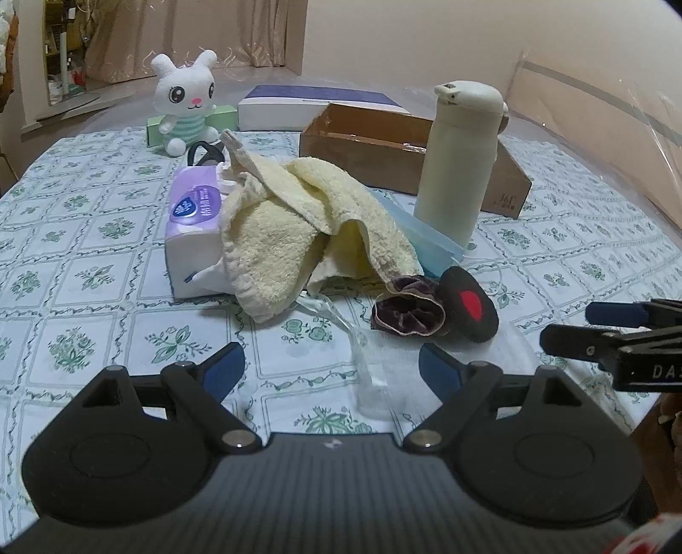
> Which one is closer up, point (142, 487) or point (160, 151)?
point (142, 487)
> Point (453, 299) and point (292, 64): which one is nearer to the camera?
point (453, 299)
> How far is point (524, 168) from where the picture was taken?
59.1 centimetres
